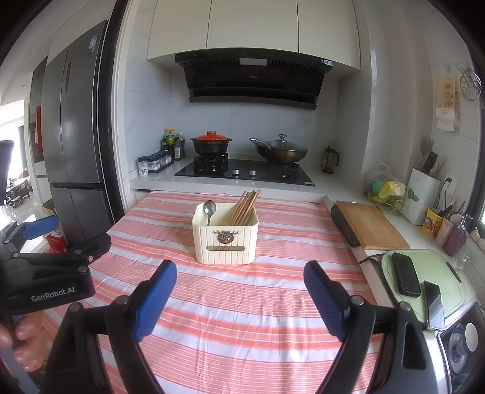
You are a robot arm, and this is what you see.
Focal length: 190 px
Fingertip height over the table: 27 centimeters
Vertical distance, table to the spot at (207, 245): 7 centimeters
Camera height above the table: 37 centimeters
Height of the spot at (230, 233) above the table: 10 centimeters
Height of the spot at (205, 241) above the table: 8 centimeters
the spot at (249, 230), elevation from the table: 11 centimeters
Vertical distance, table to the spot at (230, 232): 11 centimeters
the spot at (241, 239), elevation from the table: 8 centimeters
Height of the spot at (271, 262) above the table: 0 centimeters
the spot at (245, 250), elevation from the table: 5 centimeters
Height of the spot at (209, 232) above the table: 11 centimeters
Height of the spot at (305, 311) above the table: 0 centimeters
